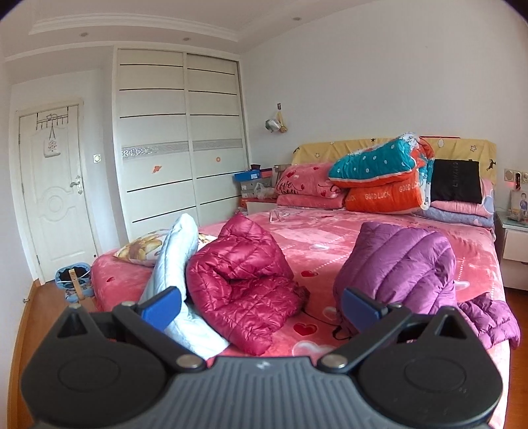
Camera's view: is leftward or rightward the way to push the red jacket at pixel [243, 288] so it ends up touching the purple puffer jacket at pixel [395, 264]?
(A) leftward
(B) rightward
=> B
After the wrist spins the camera half a turn around its viewing axis, where would the purple puffer jacket at pixel [395, 264] be relative to the red jacket at pixel [243, 288]: left or right?
(A) right
(B) left
=> B
The black cloth at pixel [455, 181] should sit in the middle of the final image. Trimming is not allowed, only adding canvas: which side, right or left?
(A) left
(B) right
=> B
